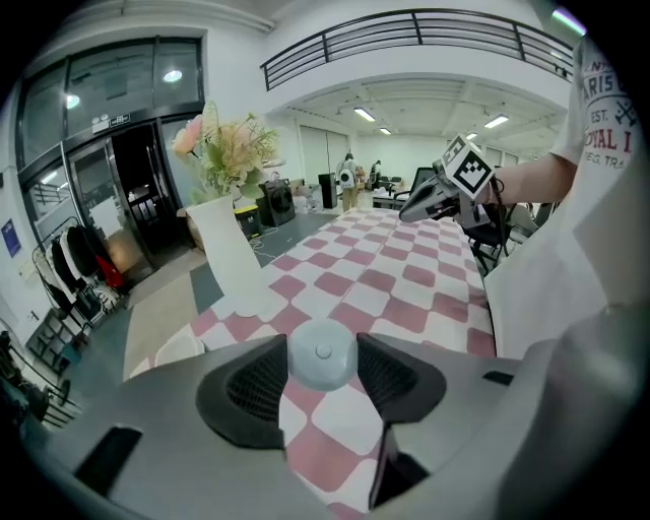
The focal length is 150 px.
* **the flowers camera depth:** 14 cm
